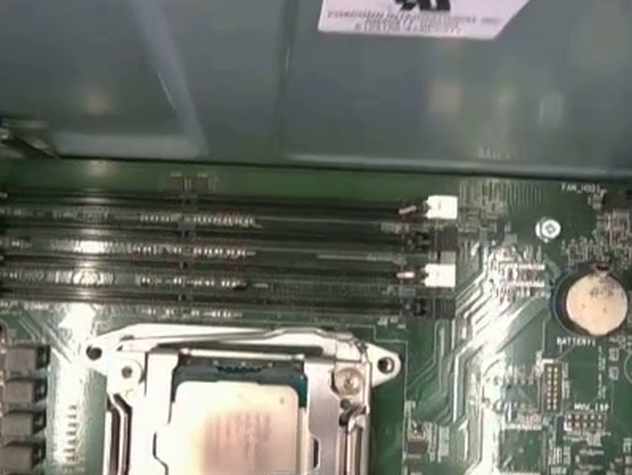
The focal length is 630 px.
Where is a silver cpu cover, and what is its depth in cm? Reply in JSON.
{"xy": [218, 410], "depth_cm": 19.6}
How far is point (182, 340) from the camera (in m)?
0.200
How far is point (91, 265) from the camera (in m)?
0.204
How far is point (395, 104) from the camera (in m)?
0.145
